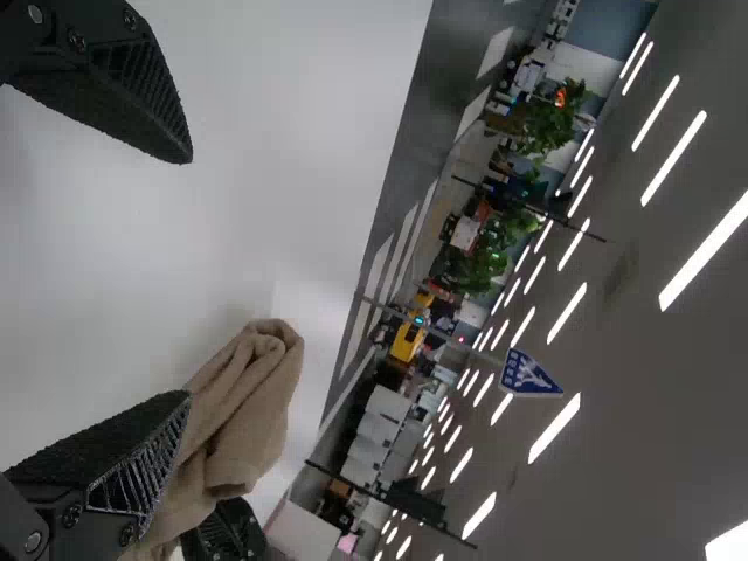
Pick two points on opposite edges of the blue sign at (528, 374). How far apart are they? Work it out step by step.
Physical size ≈ 40.9 cm
Edges: (504, 368), (553, 381)
Size in pixels = √((553 - 504)² + (381 - 368)²) = 51 px
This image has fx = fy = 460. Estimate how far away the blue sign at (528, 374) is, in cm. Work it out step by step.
Distance = focal length · physical size / size in pixels = 460 · 40.9 / 51 = 368.9 cm
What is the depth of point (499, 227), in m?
12.71
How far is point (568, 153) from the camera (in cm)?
1208.1
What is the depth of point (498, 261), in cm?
1135.7
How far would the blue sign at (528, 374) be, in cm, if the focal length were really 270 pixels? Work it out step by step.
Distance = focal length · physical size / size in pixels = 270 · 40.9 / 51 = 216.5 cm
